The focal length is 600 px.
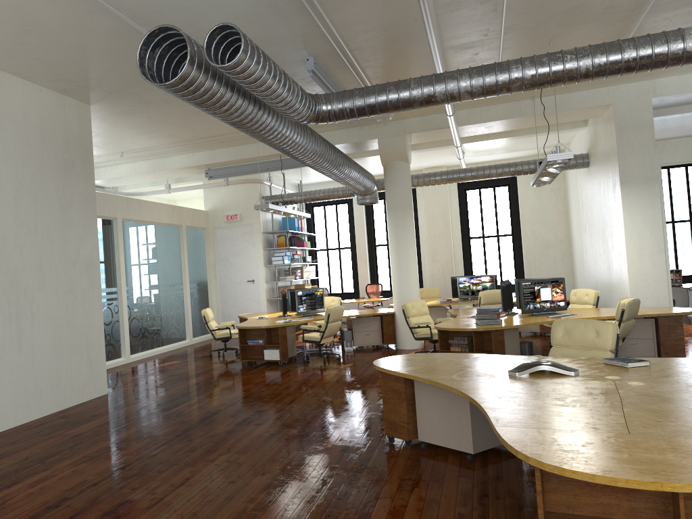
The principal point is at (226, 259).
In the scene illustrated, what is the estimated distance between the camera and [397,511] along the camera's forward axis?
4052mm

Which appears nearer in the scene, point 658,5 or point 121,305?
point 658,5

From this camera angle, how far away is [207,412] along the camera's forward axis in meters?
7.41

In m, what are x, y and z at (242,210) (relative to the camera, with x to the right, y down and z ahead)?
(0.43, -1.33, 16.25)

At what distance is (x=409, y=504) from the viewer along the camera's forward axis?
13.7 ft

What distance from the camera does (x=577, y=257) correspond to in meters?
15.3

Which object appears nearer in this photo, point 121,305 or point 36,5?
point 36,5

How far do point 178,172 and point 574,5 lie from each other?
8813 millimetres

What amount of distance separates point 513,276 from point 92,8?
22.5 m

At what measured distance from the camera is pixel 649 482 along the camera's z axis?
2388mm

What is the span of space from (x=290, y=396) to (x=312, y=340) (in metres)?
2.71

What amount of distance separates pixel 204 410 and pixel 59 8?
487 cm

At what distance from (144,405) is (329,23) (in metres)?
5.31

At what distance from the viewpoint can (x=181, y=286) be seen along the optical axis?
593 inches

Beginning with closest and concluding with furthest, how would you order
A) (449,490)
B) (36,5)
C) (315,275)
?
(449,490), (36,5), (315,275)

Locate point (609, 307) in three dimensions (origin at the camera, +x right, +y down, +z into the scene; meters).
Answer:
(7.50, 0.93, 11.72)

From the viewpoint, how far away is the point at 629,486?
2.42 meters

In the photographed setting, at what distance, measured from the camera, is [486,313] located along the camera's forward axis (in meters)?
8.42

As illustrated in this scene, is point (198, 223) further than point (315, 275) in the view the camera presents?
No

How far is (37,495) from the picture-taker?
4837 millimetres

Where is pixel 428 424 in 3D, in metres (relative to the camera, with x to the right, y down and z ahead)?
(1.79, 1.46, 5.31)

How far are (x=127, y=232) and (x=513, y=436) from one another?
10.6 metres

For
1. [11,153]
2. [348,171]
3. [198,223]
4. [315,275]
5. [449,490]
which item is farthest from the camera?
[315,275]
